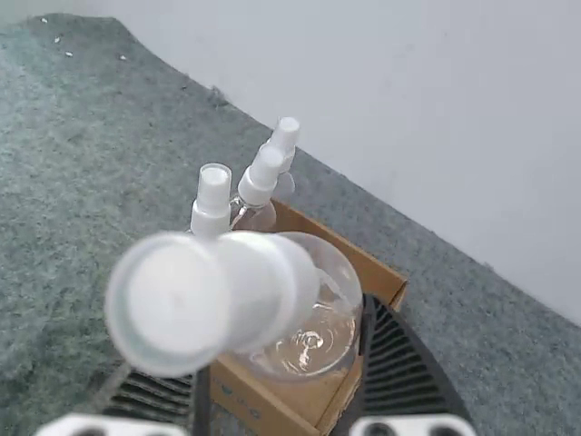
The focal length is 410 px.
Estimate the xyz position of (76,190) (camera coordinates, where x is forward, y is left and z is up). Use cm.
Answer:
(38.7, 21.0, 2.7)

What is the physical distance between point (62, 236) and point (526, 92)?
0.420m

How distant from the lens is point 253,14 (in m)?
0.487

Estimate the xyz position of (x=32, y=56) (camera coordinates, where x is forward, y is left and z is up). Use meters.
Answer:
(0.527, 0.345, 0.209)

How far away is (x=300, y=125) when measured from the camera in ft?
1.705

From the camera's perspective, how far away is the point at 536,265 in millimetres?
427

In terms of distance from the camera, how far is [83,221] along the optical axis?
36.2cm

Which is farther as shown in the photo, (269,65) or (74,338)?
(269,65)

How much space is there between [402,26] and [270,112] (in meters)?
0.201

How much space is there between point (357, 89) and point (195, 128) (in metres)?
0.203

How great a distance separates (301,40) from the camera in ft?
1.529

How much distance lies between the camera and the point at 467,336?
0.380 metres

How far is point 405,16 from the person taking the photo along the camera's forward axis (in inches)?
15.50

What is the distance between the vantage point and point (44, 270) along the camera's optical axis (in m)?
0.321

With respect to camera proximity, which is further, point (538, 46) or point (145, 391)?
point (538, 46)

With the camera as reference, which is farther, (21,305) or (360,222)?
(360,222)

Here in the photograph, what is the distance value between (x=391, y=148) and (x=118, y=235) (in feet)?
0.976

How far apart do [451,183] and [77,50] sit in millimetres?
523

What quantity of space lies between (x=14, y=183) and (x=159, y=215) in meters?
0.131

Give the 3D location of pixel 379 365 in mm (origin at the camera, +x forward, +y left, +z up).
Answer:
(95, -18, -34)

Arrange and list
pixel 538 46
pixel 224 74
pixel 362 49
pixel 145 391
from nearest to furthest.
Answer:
1. pixel 145 391
2. pixel 538 46
3. pixel 362 49
4. pixel 224 74

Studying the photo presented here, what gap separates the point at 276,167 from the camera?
0.256m

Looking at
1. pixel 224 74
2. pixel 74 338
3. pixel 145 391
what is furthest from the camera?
pixel 224 74
